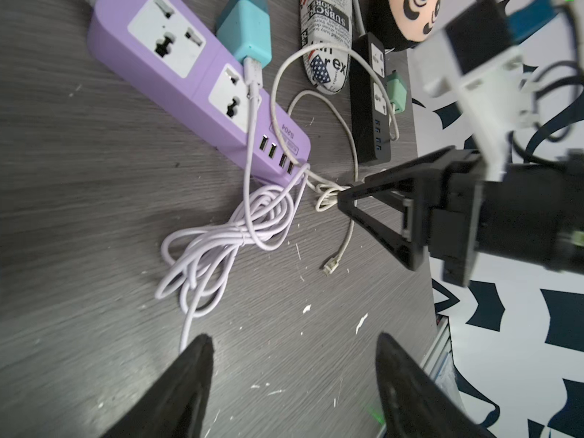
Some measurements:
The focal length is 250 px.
Query: Who is nearer to the camera, point (571, 122) or point (126, 191)?
Result: point (126, 191)
Query: Could you tell me how far apart point (370, 82) and point (544, 47) really are, in centimeters?
Result: 35.4
Query: If you measured from the camera, would point (233, 289) or point (370, 82) be closer?
Result: point (233, 289)
